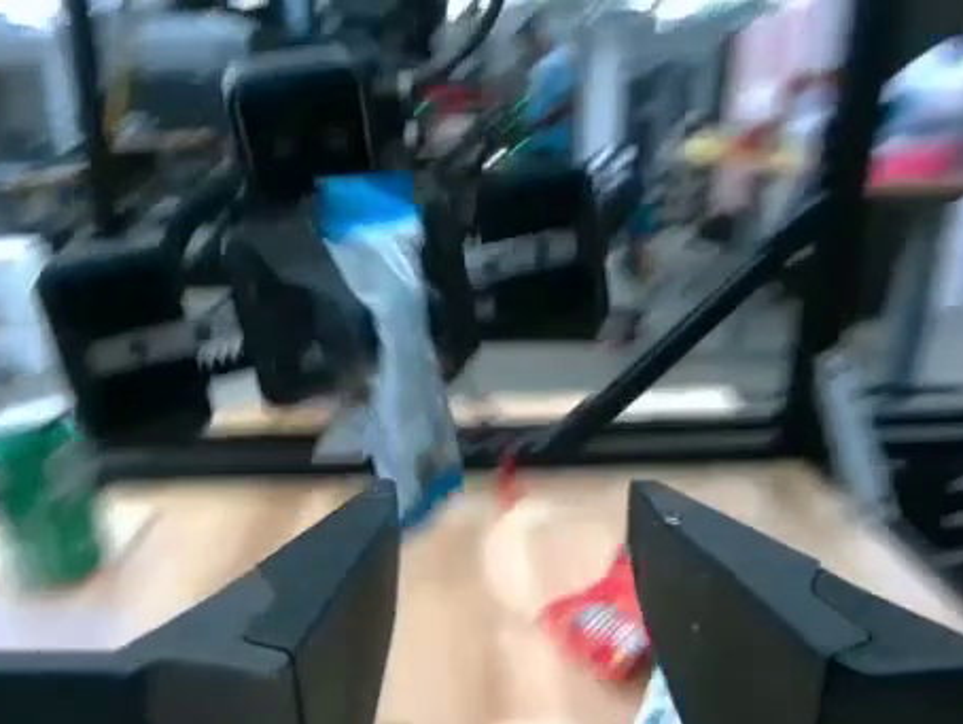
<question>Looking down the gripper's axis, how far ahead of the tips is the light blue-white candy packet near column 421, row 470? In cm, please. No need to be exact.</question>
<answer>6</answer>
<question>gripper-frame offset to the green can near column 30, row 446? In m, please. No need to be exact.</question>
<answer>left: 0.28, down: 0.13, forward: 0.30</answer>
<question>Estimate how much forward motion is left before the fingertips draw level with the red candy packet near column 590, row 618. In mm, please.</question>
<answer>268</answer>
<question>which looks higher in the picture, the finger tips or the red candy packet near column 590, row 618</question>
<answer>The finger tips</answer>
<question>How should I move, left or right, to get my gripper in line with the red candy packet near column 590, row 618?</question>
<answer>right</answer>
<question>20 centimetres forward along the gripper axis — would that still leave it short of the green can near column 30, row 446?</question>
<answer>Yes</answer>
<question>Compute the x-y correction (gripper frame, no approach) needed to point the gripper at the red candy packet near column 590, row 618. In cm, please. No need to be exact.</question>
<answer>right: 8, down: 23</answer>
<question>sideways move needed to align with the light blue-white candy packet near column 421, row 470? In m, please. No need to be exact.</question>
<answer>left: 0.02</answer>
